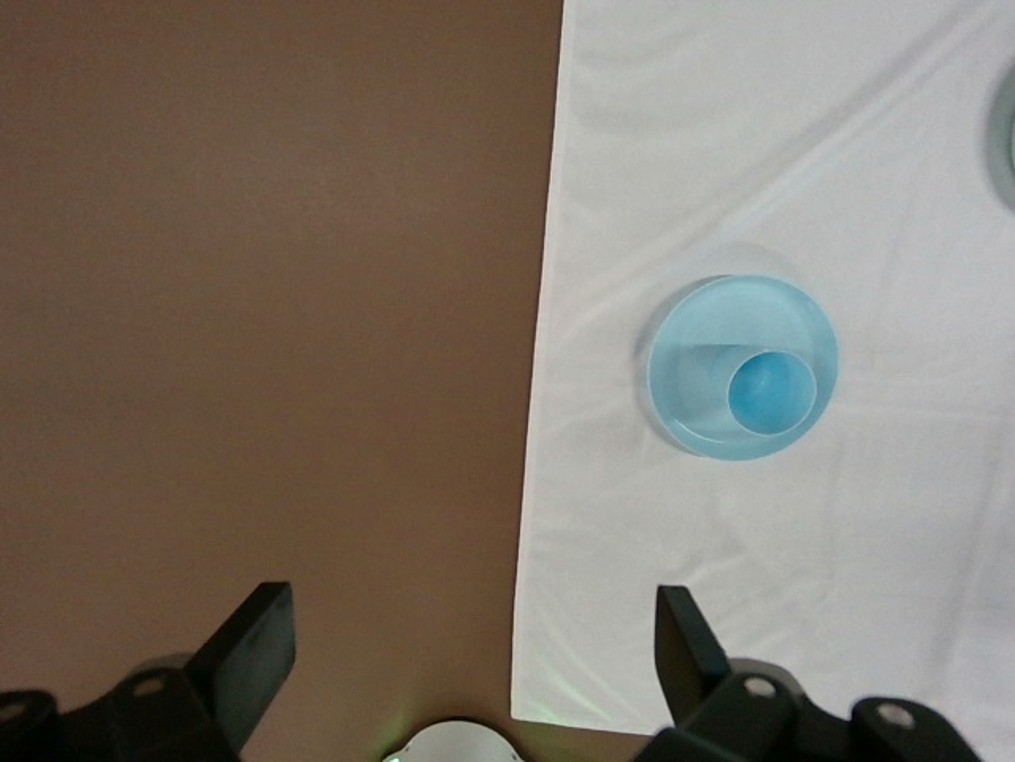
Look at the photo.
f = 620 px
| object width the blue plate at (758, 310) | 185 millimetres |
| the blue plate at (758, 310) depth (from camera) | 593 millimetres |
